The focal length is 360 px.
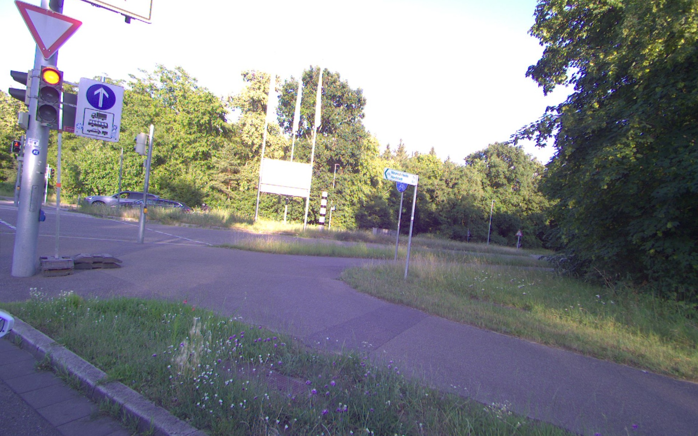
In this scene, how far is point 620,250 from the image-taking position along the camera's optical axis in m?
9.09

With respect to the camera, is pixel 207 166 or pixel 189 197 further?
pixel 207 166

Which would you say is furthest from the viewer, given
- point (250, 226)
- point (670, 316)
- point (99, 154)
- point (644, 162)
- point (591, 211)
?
point (99, 154)

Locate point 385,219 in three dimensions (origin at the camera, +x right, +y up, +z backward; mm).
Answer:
(5170, 1118, -52966)

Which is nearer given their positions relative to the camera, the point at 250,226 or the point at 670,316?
the point at 670,316

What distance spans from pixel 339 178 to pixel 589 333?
42.9 metres

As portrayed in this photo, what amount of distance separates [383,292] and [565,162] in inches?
231

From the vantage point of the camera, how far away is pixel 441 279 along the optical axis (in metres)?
8.66

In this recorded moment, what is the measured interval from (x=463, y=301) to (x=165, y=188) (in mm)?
40444

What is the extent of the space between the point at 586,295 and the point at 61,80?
37.5 feet

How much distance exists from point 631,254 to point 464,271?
4.37 m

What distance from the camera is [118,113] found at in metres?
5.98

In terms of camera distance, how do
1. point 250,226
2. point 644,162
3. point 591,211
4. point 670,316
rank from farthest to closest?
point 250,226 → point 591,211 → point 644,162 → point 670,316

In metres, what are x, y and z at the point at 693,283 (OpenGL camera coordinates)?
(7.47, -1.17, -7.80)

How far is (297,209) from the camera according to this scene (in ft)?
148

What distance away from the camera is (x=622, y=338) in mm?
5665

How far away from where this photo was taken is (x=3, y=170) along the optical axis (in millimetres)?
43296

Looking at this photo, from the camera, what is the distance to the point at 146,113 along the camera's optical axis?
1988 inches

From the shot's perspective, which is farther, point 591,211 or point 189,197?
point 189,197

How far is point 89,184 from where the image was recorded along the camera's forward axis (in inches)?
1497

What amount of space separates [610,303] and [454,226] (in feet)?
188

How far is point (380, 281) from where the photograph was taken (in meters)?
8.34

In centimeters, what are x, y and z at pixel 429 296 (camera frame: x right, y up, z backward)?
(161, -134, -728)
